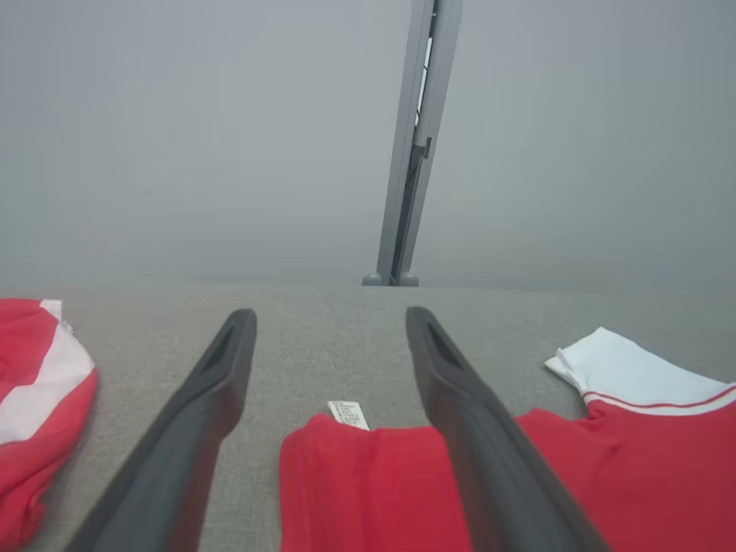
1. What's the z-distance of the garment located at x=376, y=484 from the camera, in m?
~0.213 metres.
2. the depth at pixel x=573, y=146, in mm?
~688 millimetres.
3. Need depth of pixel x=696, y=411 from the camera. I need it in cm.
~30.6 centimetres.
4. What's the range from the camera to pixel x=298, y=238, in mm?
~711 millimetres.
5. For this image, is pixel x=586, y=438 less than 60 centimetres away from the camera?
Yes.
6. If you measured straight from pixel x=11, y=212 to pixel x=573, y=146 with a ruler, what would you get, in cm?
~101.4 centimetres.
